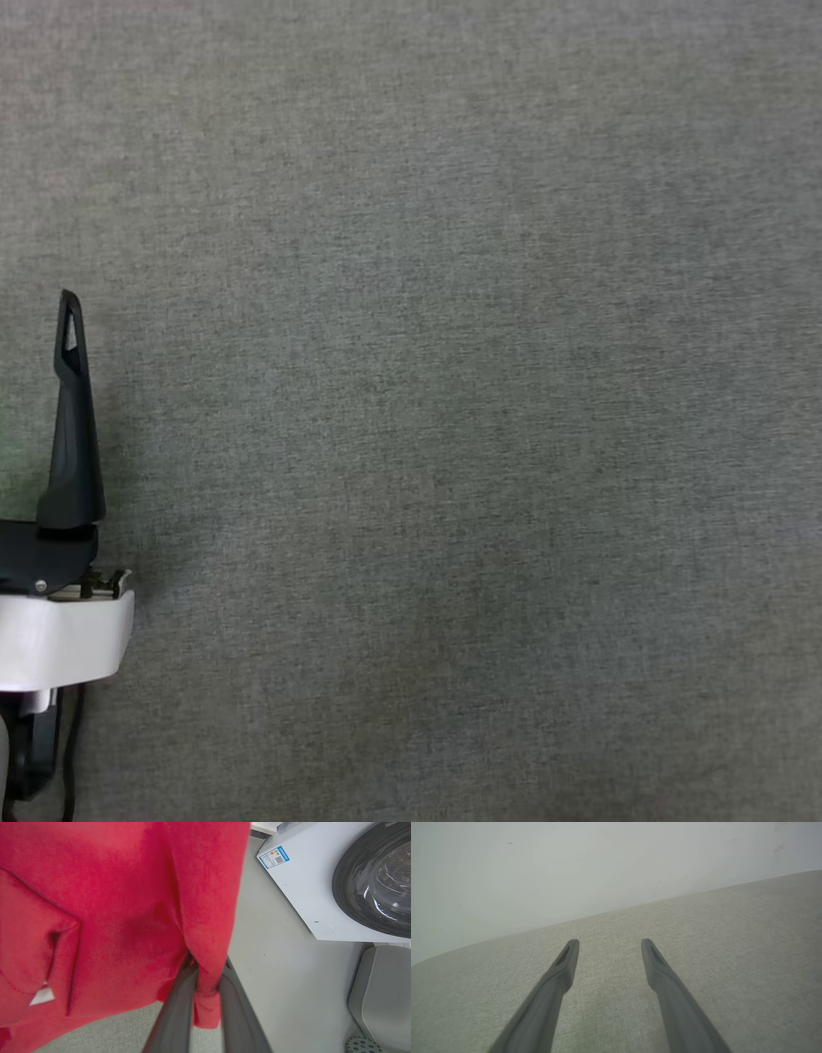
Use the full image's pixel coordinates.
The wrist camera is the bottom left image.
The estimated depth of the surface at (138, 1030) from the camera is 5.6 inches.
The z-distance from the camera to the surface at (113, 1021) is 5.1 inches.
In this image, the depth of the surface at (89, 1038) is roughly 4.9 inches.
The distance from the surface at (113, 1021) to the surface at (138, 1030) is 1.0 inches.
